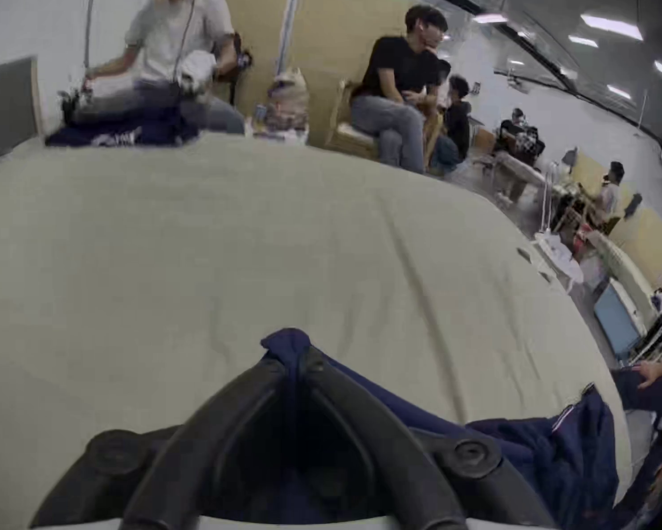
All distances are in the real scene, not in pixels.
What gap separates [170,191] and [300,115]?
1.272 meters

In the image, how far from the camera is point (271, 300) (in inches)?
12.10

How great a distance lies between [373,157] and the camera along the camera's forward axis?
1.194 meters

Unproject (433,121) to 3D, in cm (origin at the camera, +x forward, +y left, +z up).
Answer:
(112.0, -56.2, 72.5)

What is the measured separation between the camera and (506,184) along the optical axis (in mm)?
3338

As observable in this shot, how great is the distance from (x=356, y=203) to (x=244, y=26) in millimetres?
1568

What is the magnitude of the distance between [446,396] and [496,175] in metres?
4.426

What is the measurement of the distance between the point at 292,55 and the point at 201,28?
2.601 ft

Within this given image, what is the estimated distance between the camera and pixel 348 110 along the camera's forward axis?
1.258 m

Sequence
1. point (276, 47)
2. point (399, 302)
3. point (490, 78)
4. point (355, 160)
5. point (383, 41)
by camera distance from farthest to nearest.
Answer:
point (490, 78), point (276, 47), point (383, 41), point (355, 160), point (399, 302)

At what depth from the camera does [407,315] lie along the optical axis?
34.7 centimetres

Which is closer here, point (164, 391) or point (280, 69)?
point (164, 391)

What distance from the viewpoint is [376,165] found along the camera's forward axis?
802 millimetres

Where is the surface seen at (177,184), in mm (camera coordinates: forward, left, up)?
(442, 318, 166)

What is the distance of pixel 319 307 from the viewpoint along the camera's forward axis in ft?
1.049

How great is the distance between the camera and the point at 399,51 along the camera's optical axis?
1.021m

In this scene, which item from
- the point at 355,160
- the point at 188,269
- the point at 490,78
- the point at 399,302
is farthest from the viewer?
the point at 490,78

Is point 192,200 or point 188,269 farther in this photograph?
point 192,200

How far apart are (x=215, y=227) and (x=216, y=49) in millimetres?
976

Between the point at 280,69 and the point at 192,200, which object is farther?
the point at 280,69

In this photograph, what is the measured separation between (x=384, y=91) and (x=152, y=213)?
1297 mm

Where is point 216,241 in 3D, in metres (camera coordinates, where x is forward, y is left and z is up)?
(0.354, 0.172, 0.034)

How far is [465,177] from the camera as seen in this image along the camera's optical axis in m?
3.058
